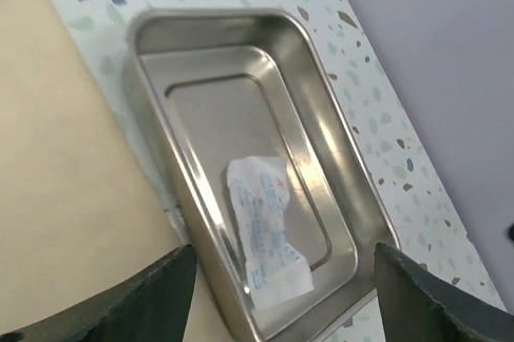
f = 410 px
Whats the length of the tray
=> Around 23.8 cm.
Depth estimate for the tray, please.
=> Around 33.4 cm.
